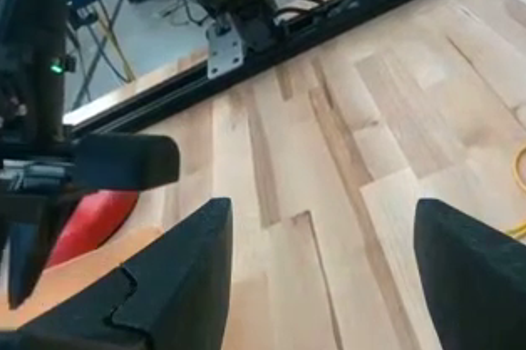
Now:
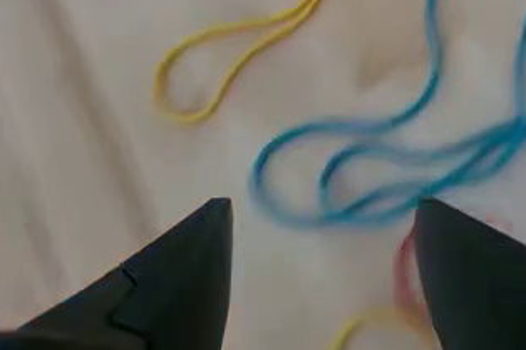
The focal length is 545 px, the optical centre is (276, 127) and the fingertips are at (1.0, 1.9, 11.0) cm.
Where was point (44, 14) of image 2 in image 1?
[357, 216]
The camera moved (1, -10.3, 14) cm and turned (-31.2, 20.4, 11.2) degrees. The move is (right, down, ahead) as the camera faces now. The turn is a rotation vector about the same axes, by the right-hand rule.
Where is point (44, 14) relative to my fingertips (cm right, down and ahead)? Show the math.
Same point in image 1: (357, 216)
Lens distortion: small
With the camera's turn undone = (357, 216) rotated by (31.2, -20.4, -11.2) degrees = (141, -93)
Parallax in y = -93 - 14 = -107 px
Pixels from centre = -93 - 127 = -220 px
Depth = (focal length * move down - pixels from centre * move ahead) / parallax = (545 * (-10.3) - (-220) * 14) / (-107) = (-5613.5 - (-3080)) / (-107) = -2533.5 / (-107) = 23.7 cm
Right of the camera = (x - centre x) * depth / focal length = (44 - 276) * 23.7 / 545 = -10.1 cm
Down from the camera = (y - centre y) * depth / focal length = (14 - 127) * 23.7 / 545 = -4.9 cm
Offset = (right, down, depth) - fingertips = (-10.1, -4.9, 23.7) - (1.0, 1.9, 11.0) = (-11.1, -6.8, 12.7) cm
Is that point where the fingertips would close? no
